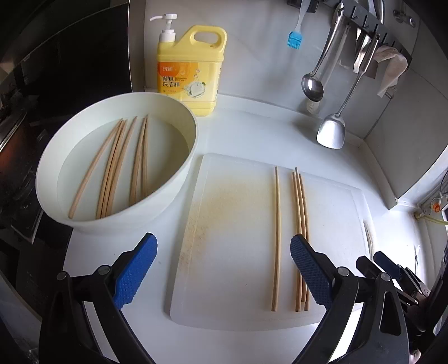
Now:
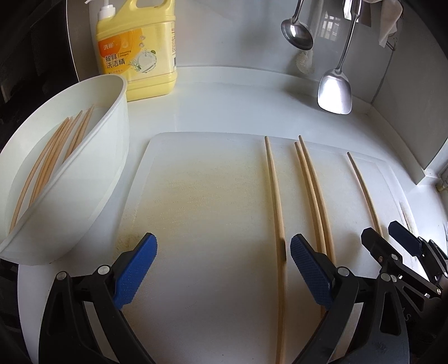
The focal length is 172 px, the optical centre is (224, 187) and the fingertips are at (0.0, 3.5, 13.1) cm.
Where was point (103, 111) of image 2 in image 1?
[160, 122]
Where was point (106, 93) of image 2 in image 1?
[164, 110]
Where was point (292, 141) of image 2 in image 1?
[291, 171]
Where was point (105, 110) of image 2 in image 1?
[165, 123]
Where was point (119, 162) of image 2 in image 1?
[182, 170]
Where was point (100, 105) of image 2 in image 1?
[155, 116]
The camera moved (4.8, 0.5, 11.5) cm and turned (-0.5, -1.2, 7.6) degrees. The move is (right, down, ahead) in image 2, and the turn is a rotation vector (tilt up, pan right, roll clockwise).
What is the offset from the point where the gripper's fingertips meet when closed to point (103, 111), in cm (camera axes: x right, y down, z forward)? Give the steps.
In image 1: (160, 122)
Lens distortion: too large to triangulate
Depth by eye ≈ 19.7 cm
Right of the camera ≈ -18.6 cm
Down from the camera ≈ -11.7 cm
From the fingertips = (right, down, depth) − fingertips = (-18.6, -11.7, 19.7) − (0.0, 3.5, 13.1) = (-18.6, -15.2, 6.6) cm
Between the fingers? no
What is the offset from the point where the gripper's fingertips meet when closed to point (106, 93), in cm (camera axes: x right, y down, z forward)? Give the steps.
In image 1: (164, 110)
Lens distortion: too large to triangulate
Depth by eye ≈ 18.6 cm
Right of the camera ≈ -17.9 cm
Down from the camera ≈ -14.2 cm
From the fingertips = (right, down, depth) − fingertips = (-17.9, -14.2, 18.6) − (0.0, 3.5, 13.1) = (-17.9, -17.7, 5.5) cm
Between the fingers? no
